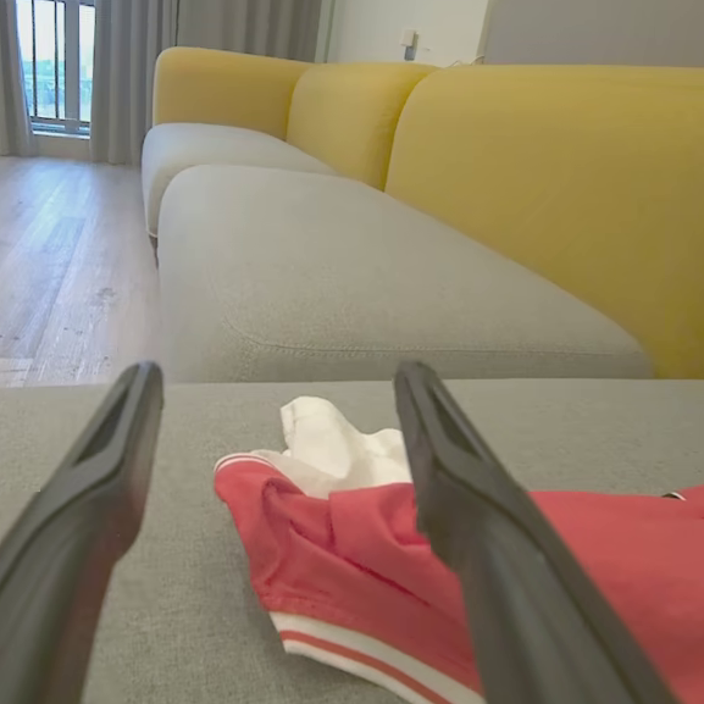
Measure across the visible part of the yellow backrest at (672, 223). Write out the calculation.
Actual size ≈ 40.7 cm
Endpoints: (655, 363), (691, 70)
Size in pixels = √((691 - 655)² + (363 - 70)²) = 295 px
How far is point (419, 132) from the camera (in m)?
1.49
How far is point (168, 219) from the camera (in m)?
1.28
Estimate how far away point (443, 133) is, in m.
1.36
